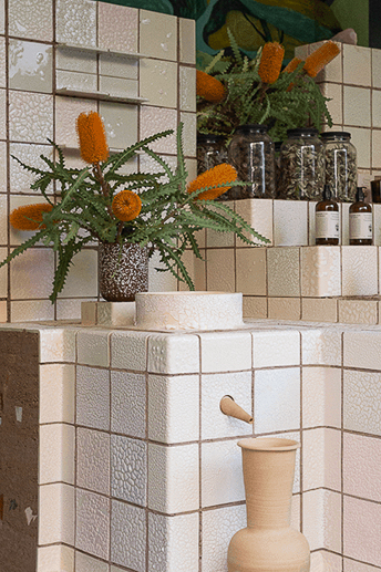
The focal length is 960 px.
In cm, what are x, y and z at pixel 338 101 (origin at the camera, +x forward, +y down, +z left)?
(354, -69, -55)

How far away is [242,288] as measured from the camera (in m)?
2.87

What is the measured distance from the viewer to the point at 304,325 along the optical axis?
2.31 m

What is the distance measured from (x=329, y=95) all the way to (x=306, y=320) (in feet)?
4.07

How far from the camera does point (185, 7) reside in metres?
3.92

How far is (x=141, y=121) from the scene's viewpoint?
2.86 m

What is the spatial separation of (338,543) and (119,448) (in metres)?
0.51

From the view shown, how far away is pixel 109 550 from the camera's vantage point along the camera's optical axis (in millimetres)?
2071

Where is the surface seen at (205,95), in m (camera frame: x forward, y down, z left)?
(3.20, -0.64, -0.05)

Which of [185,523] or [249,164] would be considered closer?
[185,523]

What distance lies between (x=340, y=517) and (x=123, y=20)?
157 centimetres

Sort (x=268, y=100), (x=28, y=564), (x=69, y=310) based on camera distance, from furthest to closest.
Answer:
(x=268, y=100) → (x=69, y=310) → (x=28, y=564)

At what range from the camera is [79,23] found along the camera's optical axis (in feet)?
8.95

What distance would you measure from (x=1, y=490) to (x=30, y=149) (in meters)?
0.92

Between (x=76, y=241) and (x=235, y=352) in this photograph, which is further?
(x=76, y=241)

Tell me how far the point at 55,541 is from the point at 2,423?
1.04 feet

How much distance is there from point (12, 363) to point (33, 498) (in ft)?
1.05

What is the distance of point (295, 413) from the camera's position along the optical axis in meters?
2.08

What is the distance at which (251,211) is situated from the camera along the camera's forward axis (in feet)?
9.30

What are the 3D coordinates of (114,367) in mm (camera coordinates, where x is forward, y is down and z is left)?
(2064, 175, 162)

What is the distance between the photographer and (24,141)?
2631 mm

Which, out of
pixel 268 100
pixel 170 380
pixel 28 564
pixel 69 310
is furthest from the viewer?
pixel 268 100

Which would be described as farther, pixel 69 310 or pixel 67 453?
pixel 69 310
